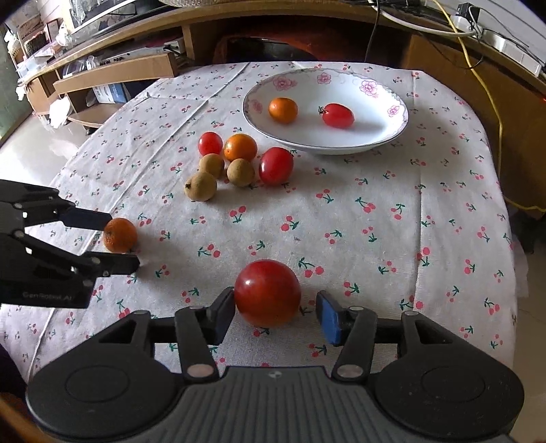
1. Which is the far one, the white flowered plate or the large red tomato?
the white flowered plate
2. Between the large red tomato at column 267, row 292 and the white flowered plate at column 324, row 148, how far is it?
around 5 in
